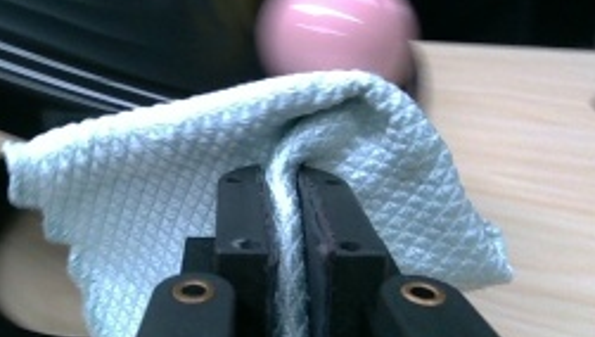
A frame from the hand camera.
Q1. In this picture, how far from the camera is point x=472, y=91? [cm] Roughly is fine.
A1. 38 centimetres

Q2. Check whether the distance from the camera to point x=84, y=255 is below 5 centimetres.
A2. no

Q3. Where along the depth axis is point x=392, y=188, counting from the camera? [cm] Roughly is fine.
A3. 11 centimetres

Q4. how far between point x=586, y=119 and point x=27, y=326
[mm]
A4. 328 millimetres

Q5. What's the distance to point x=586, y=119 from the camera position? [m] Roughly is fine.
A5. 0.33 metres

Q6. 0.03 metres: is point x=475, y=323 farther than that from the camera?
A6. yes

